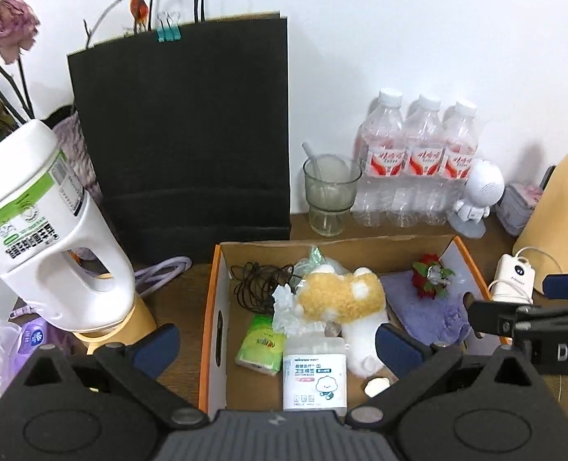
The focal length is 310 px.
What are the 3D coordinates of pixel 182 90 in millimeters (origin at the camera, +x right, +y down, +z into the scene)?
(-106, -149, 287)

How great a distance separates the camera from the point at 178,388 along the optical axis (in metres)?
0.305

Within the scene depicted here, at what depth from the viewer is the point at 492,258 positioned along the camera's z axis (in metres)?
0.448

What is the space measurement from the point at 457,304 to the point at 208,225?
35.6 cm

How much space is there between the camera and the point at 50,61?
0.302 m

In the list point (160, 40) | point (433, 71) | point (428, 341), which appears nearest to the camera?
point (160, 40)

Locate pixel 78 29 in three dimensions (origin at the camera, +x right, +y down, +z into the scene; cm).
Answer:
(-27.6, -28.1, 28.1)

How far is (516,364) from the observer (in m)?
0.065

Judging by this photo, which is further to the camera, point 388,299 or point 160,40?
point 388,299

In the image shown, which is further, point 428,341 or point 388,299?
point 388,299

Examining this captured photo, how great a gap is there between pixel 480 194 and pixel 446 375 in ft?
1.546

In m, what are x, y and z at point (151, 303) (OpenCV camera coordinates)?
(-0.184, 0.099, 0.389)

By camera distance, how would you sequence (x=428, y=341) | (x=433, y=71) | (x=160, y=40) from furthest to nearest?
(x=433, y=71) > (x=428, y=341) > (x=160, y=40)

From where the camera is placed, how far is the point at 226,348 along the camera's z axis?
342mm

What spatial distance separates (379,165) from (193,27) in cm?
30.1

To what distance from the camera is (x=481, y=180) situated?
42.6cm

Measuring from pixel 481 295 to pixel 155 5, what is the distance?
1.799ft

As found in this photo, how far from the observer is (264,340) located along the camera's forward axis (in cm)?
33.0

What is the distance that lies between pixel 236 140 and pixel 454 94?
0.337 metres

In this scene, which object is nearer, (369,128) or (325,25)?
(325,25)

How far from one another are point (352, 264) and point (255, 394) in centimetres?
20.9

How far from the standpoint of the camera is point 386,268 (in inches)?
16.39

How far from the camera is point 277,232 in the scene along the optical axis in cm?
41.4
